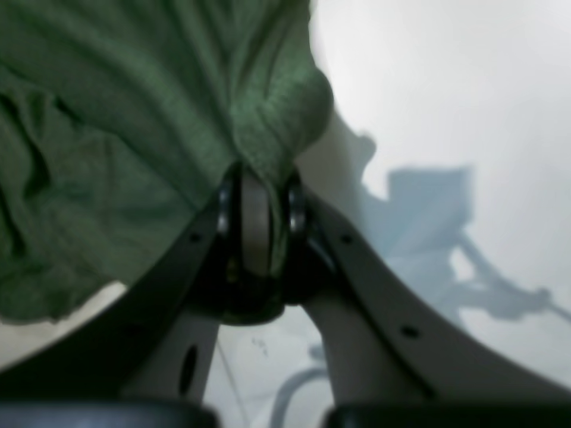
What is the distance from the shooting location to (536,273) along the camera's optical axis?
196 millimetres

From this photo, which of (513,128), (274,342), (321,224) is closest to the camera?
(321,224)

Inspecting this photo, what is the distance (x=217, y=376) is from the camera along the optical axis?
262 millimetres

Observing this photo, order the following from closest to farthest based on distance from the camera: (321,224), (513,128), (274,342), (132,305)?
(132,305) → (321,224) → (513,128) → (274,342)

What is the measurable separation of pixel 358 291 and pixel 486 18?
0.18 metres

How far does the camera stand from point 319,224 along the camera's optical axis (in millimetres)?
90

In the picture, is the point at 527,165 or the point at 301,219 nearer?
the point at 301,219

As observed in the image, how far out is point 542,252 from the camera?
0.19 m

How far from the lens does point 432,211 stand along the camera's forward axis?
0.20 m

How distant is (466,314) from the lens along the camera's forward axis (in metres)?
0.21

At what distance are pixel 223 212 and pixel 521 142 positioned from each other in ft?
0.58

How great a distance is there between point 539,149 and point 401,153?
0.231 feet

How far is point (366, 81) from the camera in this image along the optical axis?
0.632 ft

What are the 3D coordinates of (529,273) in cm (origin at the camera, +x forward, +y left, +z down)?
(19.6, -14.2, 3.5)

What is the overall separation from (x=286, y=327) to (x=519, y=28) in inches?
8.85

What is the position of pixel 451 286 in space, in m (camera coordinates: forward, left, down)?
(0.207, -0.103, 0.045)

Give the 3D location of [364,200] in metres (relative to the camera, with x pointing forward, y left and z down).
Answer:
(0.207, -0.049, -0.009)

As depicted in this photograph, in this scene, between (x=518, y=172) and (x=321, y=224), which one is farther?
(x=518, y=172)

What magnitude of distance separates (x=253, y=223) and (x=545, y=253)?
0.615ft

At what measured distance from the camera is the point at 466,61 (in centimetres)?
18.0

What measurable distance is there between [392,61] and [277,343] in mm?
202

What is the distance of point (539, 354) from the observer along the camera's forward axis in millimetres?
206

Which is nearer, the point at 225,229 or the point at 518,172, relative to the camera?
the point at 225,229
